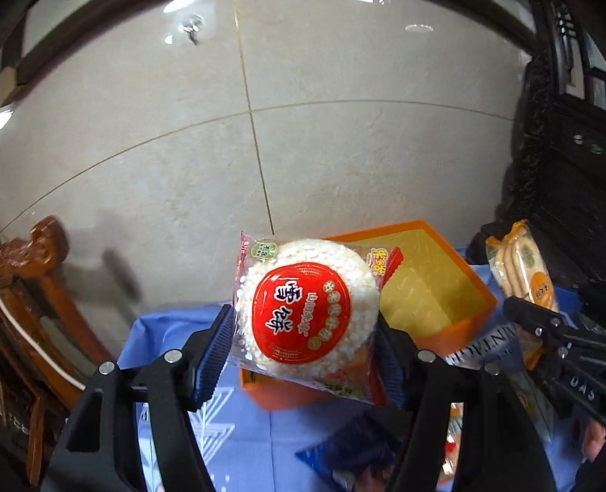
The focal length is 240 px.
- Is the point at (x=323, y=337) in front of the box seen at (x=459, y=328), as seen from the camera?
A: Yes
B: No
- A
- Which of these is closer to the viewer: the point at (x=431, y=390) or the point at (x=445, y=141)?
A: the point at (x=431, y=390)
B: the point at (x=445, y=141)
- A
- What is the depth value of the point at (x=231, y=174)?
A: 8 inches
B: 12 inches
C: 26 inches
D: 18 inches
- B
